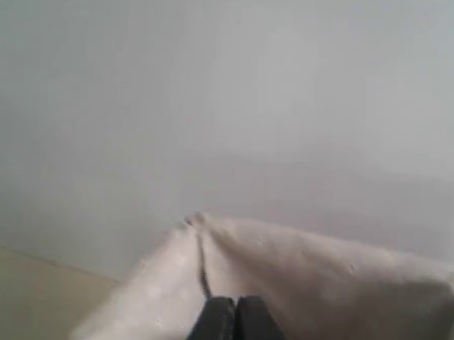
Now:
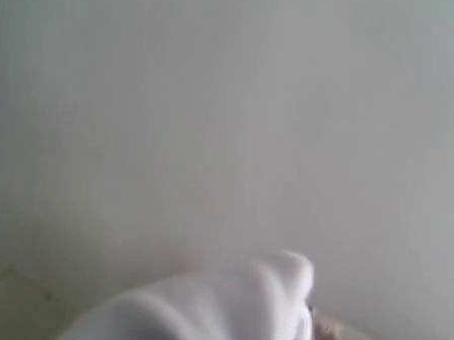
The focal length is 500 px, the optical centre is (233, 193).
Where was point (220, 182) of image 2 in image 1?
[143, 105]
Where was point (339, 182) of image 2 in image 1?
[240, 62]
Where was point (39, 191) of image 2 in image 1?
[5, 175]
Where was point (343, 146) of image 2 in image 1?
[229, 25]
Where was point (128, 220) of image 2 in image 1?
[86, 172]
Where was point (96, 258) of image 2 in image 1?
[77, 217]
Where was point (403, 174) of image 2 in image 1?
[290, 31]
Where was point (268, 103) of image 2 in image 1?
[149, 10]
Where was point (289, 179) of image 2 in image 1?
[198, 77]
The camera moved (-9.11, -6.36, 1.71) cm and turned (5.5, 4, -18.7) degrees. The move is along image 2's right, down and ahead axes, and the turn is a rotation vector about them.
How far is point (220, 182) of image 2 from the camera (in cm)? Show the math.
Match in image 1: (143, 105)
Lens distortion: small
With the camera's turn undone = (143, 105) rotated by (-5.5, -4, 18.7) degrees = (134, 122)
Disparity in x = 134 - 220 = -86 px
Pixels from centre = 134 - 233 = -99 px
Depth = (focal length * move right - pixels from centre * move ahead) / disparity = (500 * (-9.11) - (-99) * 1.71) / (-86) = (-4555 - (-169.29)) / (-86) = -4385.71 / (-86) = 51.0 cm
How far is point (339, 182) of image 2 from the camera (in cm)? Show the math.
Match in image 1: (240, 62)
Lens distortion: small
With the camera's turn undone = (240, 62) rotated by (-5.5, -4, 18.7) degrees = (239, 115)
Disparity in x = 239 - 339 = -100 px
Pixels from centre = 239 - 233 = 6 px
Depth = (focal length * move right - pixels from centre * move ahead) / disparity = (500 * (-9.11) - 6 * 1.71) / (-100) = (-4555 - 10.26) / (-100) = -4565.26 / (-100) = 45.7 cm
